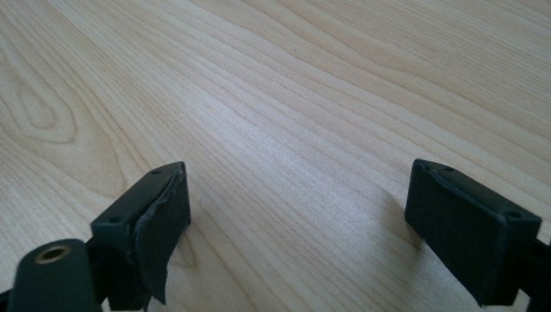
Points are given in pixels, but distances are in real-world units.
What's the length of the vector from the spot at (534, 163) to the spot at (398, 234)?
approx 6.9 cm
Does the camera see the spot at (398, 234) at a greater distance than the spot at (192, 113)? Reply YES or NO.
NO
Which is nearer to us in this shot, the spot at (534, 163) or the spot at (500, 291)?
Looks like the spot at (500, 291).
